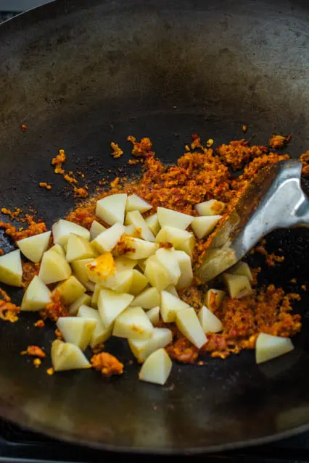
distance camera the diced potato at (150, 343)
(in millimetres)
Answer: 464 mm.
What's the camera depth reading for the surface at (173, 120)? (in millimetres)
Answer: 578 mm.
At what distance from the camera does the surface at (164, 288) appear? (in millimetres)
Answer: 487 mm.
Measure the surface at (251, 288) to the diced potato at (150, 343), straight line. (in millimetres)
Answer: 82 mm.
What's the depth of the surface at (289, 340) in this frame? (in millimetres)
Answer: 470 mm.
